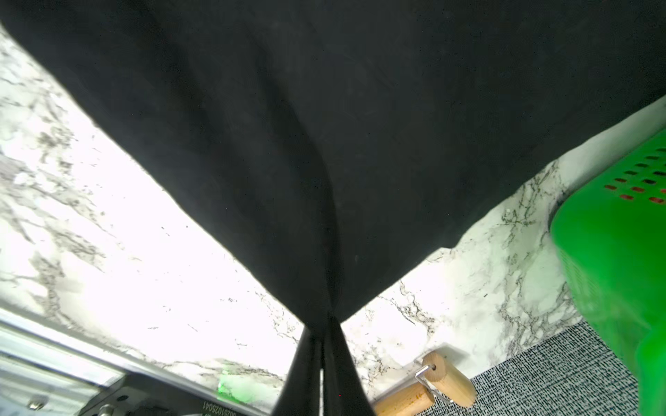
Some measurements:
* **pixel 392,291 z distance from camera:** 21.5 cm.
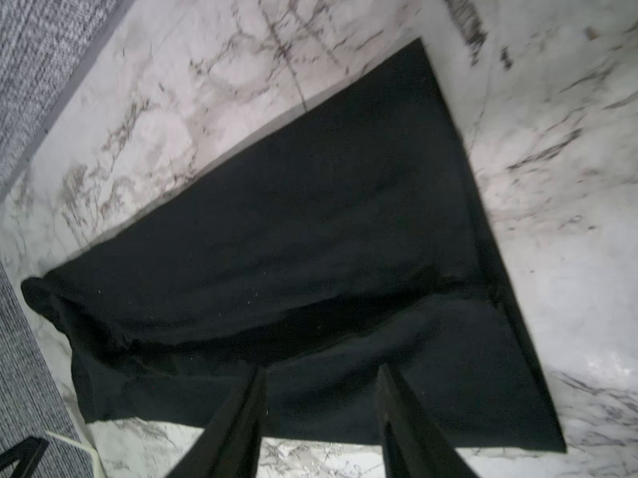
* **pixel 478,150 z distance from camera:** 13.8 cm.
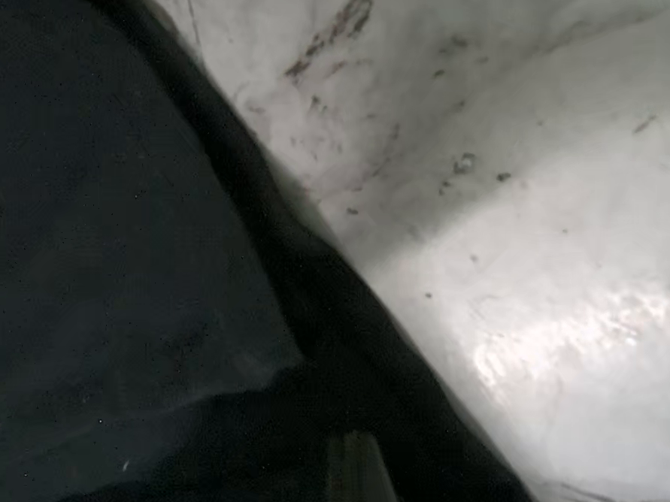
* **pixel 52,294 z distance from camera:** 14.6 cm.
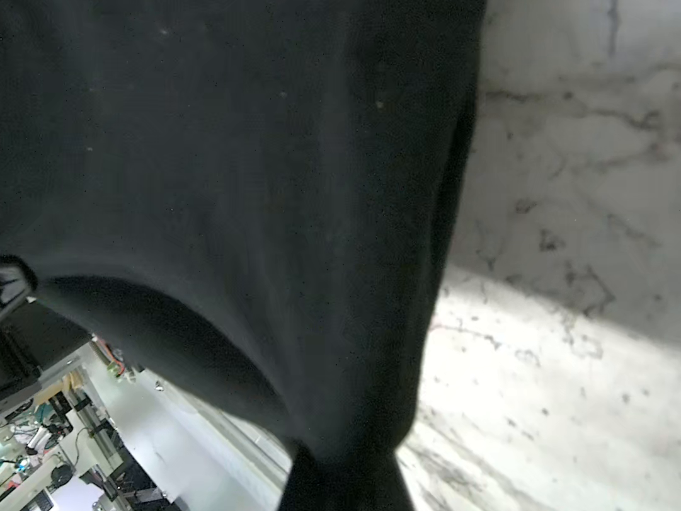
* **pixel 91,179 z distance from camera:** 15.4 cm.
